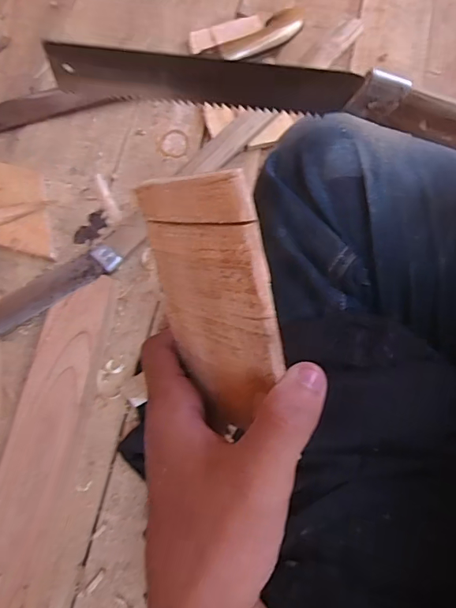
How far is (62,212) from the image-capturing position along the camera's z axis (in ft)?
1.649

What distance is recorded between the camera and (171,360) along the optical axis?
8.75 inches

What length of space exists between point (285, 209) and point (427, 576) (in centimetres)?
24.8

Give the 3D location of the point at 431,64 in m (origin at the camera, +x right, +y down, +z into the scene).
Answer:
(0.260, -0.306, 0.557)

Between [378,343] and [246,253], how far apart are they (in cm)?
19.0

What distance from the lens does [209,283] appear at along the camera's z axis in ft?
0.583

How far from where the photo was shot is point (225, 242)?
0.527 ft

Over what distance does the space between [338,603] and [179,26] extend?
0.627m

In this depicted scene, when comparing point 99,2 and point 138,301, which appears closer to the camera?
point 138,301

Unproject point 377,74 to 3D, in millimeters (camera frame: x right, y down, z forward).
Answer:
(78, -119, 227)

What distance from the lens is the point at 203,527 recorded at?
0.166 m

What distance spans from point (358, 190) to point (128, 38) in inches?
16.67

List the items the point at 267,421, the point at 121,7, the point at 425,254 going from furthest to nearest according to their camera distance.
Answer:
the point at 121,7 > the point at 425,254 > the point at 267,421

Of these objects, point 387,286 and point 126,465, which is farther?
point 126,465

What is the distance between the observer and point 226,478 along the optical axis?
16.6 cm

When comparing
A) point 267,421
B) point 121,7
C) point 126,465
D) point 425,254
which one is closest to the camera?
point 267,421

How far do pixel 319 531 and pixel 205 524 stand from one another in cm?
15.2

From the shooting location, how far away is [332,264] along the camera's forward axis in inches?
12.49

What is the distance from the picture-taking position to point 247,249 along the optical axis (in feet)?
0.502

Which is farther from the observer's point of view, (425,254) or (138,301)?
(138,301)

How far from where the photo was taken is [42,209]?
49.2cm

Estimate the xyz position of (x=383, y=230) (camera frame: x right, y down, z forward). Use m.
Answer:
(0.108, -0.051, 0.309)

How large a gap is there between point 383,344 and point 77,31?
546 millimetres
